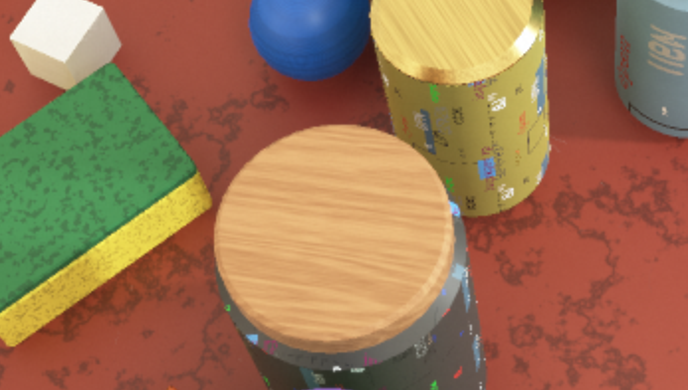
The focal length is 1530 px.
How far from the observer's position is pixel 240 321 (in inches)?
20.89

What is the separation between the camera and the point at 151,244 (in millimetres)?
693

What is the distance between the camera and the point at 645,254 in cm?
66.5

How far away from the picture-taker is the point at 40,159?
0.683 meters

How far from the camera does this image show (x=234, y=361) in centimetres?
66.7

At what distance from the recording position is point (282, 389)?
562 millimetres
